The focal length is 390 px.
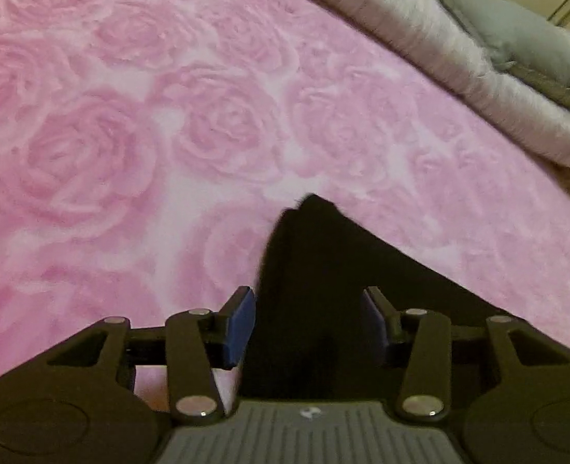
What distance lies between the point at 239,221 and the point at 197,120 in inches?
3.31

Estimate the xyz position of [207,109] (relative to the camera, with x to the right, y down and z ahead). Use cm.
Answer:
(-5.8, -8.9, 27.3)

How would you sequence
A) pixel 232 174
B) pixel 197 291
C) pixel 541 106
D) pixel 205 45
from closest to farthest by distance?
pixel 197 291 → pixel 232 174 → pixel 205 45 → pixel 541 106

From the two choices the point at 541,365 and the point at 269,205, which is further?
the point at 269,205

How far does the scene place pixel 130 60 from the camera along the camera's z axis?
0.851 ft

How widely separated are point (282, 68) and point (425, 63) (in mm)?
322

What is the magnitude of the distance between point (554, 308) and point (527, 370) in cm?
43.5

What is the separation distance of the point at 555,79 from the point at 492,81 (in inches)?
7.51

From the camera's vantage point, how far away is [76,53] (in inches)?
9.31

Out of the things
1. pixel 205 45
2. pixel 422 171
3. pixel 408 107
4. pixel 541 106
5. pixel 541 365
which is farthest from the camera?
pixel 541 106

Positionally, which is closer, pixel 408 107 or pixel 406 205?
pixel 406 205

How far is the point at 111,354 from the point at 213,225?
5.63 inches

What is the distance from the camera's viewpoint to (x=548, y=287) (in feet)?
1.35

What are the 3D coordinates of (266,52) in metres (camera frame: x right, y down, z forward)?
(-0.021, -0.177, 0.359)

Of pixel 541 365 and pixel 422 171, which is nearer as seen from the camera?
pixel 541 365

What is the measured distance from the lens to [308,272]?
229mm

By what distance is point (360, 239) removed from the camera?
0.27 metres

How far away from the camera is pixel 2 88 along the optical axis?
0.613 feet

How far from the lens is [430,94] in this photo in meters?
0.54

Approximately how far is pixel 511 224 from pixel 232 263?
40.3 centimetres

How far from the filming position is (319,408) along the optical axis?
0.06 meters

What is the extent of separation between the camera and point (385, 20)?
514 millimetres

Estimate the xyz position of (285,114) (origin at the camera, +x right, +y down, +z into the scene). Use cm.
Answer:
(0.0, -9.8, 31.8)
